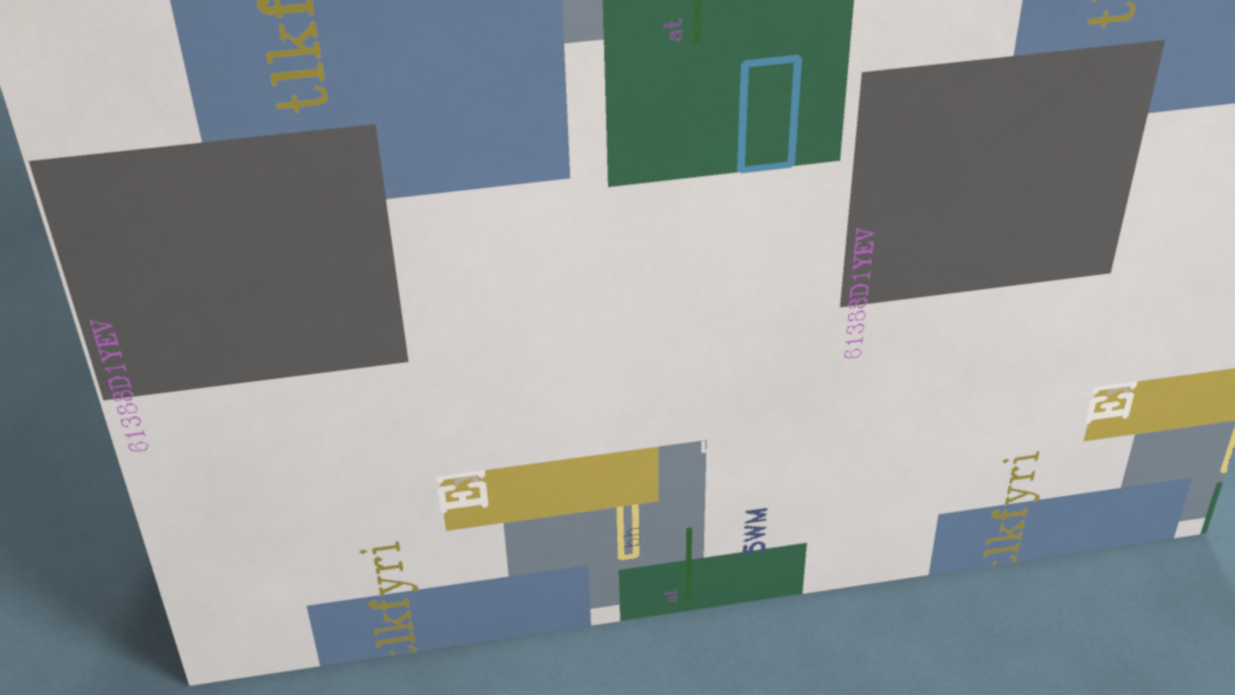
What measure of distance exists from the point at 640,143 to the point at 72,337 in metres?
0.203

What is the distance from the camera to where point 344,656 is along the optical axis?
0.293 metres

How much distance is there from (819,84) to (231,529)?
12.8 cm

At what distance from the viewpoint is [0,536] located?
324 mm

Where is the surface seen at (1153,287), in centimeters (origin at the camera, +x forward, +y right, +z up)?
(27.0, 9.6, 1.1)

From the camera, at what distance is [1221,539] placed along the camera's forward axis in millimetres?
316

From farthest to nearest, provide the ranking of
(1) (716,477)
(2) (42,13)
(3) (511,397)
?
(1) (716,477), (3) (511,397), (2) (42,13)

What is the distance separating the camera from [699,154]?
23.5 cm

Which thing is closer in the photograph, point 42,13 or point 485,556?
point 42,13

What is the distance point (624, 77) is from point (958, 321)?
0.266 feet

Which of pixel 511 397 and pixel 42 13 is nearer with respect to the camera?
pixel 42 13

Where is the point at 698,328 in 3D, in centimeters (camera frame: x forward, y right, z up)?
(25.7, 1.4, 0.3)

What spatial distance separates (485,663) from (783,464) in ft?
0.232

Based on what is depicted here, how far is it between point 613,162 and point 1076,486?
12.7cm

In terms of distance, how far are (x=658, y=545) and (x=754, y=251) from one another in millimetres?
69

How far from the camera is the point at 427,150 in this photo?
226 millimetres

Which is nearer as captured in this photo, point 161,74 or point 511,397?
point 161,74

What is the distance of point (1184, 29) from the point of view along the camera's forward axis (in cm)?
23.6

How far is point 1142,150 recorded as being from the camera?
0.820 ft

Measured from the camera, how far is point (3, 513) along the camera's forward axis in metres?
0.329

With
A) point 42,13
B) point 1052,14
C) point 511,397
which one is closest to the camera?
point 42,13

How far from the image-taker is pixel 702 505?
0.285 meters

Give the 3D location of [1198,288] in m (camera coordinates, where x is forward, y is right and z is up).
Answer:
(0.272, 0.105, 0.011)
